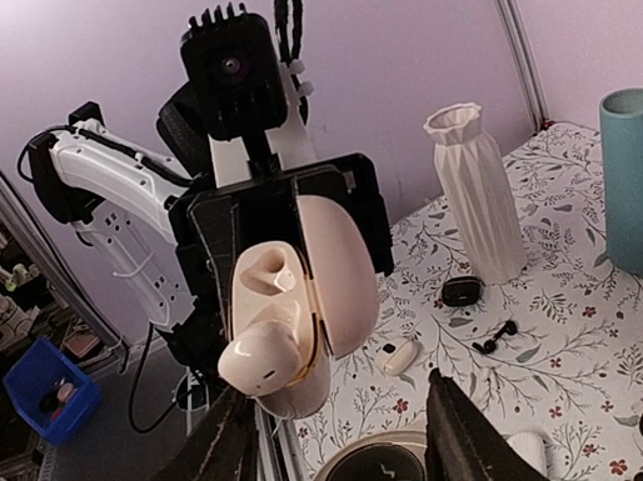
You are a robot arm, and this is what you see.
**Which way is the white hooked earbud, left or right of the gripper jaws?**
The white hooked earbud? left.

